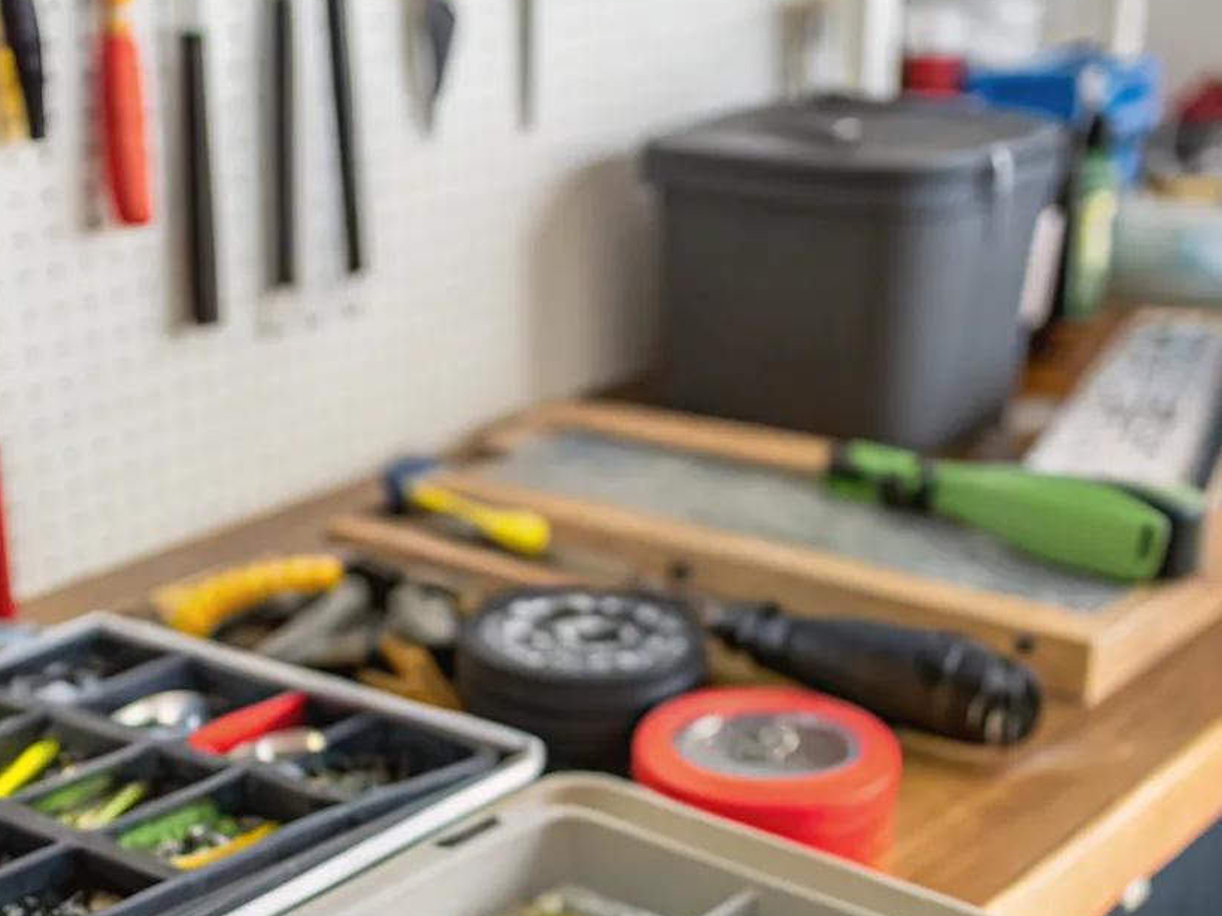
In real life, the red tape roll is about 10.5 cm long.
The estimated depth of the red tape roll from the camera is 119.3 cm.
